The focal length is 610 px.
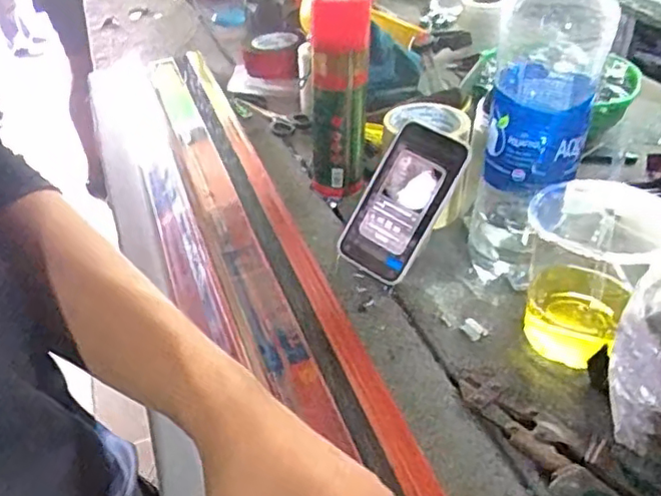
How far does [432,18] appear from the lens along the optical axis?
1264 millimetres

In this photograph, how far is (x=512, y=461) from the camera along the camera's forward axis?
1.563ft

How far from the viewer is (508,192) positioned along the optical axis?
578 mm

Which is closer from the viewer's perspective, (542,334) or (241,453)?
(241,453)

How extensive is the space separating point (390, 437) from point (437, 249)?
10.33 inches

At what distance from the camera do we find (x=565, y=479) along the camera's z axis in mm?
456

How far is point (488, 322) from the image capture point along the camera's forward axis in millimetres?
597

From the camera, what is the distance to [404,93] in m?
0.860

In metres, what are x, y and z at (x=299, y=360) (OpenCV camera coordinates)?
(-0.027, 0.099, 0.541)

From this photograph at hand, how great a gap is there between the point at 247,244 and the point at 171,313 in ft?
1.053

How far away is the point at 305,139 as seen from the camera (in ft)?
2.832

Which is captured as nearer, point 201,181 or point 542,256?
point 542,256

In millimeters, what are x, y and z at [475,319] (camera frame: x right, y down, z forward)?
(137, 68, 596)

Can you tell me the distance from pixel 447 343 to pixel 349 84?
11.98 inches

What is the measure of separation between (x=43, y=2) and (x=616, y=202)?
1.854 m

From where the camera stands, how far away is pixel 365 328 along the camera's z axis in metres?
0.586

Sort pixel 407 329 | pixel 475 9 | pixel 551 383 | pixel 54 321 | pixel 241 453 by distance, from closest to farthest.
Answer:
pixel 241 453, pixel 54 321, pixel 551 383, pixel 407 329, pixel 475 9

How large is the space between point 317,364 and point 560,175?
10.50 inches

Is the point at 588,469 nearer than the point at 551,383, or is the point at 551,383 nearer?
the point at 588,469

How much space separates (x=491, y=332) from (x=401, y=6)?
0.914 m

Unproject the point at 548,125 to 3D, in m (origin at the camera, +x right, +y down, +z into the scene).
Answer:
(0.175, -0.099, 0.511)

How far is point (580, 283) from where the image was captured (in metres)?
0.587

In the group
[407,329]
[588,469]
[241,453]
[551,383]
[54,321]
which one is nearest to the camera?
[241,453]
